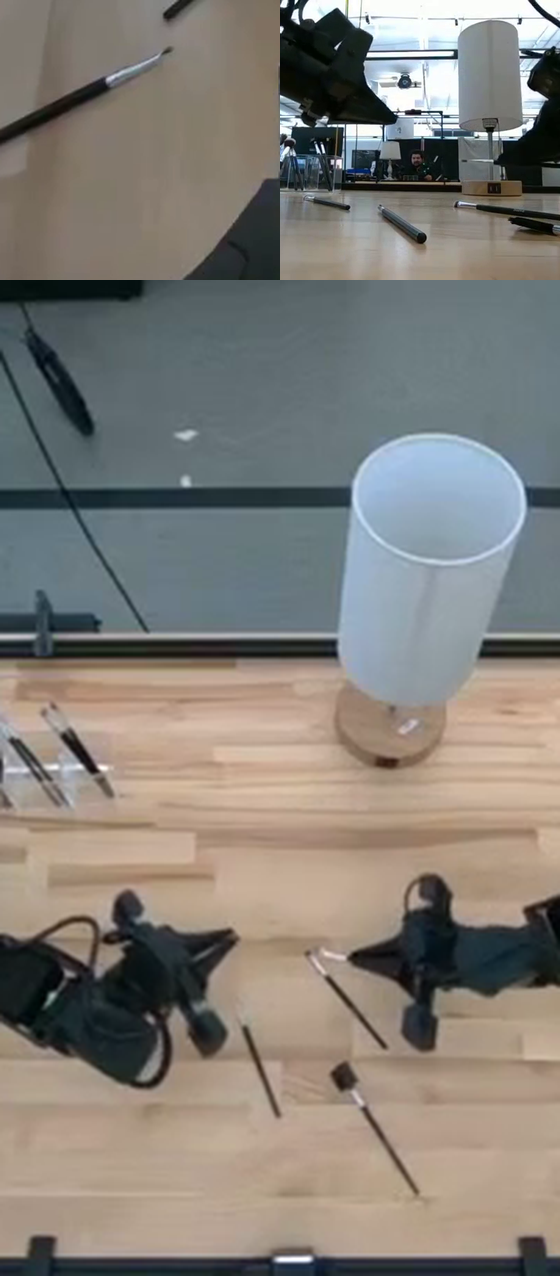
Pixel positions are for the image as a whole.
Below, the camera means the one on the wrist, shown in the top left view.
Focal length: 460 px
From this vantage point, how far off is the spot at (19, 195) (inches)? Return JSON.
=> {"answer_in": 8.3}
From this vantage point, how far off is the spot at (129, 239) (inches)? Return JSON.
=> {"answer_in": 7.0}
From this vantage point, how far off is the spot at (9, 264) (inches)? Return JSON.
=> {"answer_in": 7.4}
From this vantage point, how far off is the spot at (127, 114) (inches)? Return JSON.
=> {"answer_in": 8.7}
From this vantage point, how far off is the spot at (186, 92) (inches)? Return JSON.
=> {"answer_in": 8.7}
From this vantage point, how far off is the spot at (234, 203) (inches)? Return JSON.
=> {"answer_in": 6.9}
